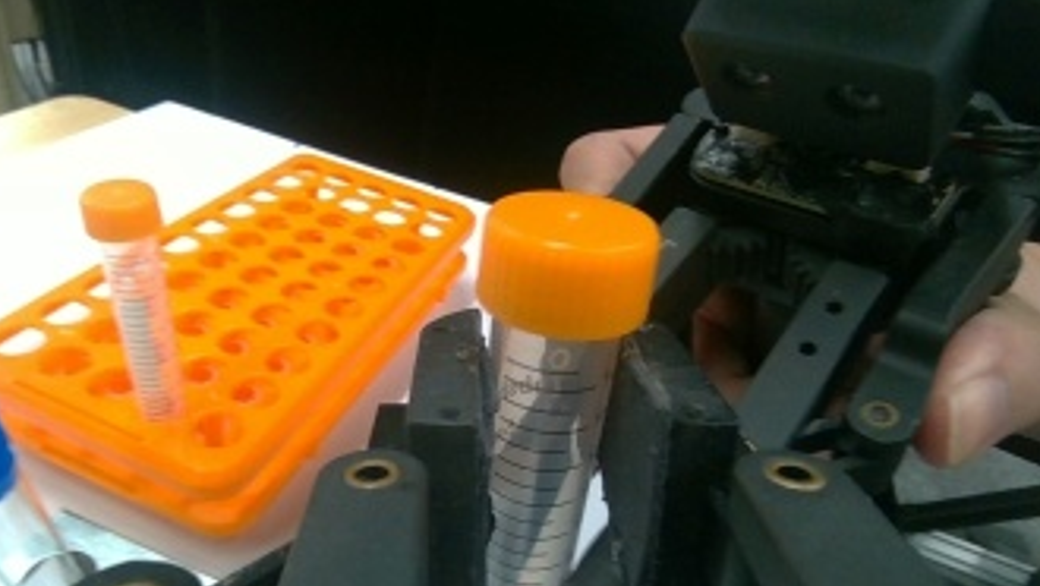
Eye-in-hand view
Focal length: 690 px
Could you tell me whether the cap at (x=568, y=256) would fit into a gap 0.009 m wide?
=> no
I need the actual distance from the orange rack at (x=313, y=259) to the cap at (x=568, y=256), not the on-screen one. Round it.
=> roughly 0.27 m
